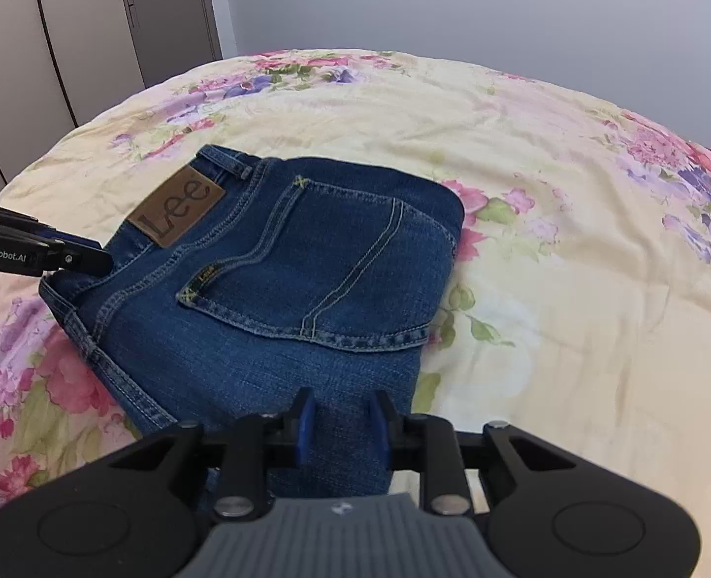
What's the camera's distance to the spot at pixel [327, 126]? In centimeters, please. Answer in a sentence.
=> The depth of the spot at pixel [327, 126] is 43.2 centimeters.
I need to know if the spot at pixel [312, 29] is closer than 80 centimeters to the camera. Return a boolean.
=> False
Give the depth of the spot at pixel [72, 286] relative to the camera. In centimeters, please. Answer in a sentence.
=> From where the picture was taken, the spot at pixel [72, 286] is about 20.8 centimeters away.
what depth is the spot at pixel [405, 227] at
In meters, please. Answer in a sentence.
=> Along the camera's viewing axis, the spot at pixel [405, 227] is 0.242 meters out.
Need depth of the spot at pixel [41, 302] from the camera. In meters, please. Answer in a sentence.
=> The estimated depth of the spot at pixel [41, 302] from the camera is 0.249 meters.
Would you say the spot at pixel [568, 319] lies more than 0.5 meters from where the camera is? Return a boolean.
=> False
